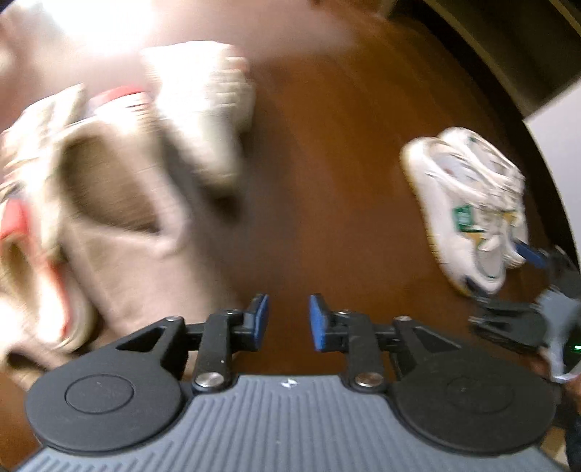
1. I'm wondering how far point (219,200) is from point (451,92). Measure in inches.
19.9in
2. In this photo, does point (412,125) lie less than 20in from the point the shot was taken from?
yes
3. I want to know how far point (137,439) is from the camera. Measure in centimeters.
3.7cm
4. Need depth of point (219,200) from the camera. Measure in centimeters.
32.4cm
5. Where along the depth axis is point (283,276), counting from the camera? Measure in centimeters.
32.1cm
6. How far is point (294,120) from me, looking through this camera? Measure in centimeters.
36.2cm
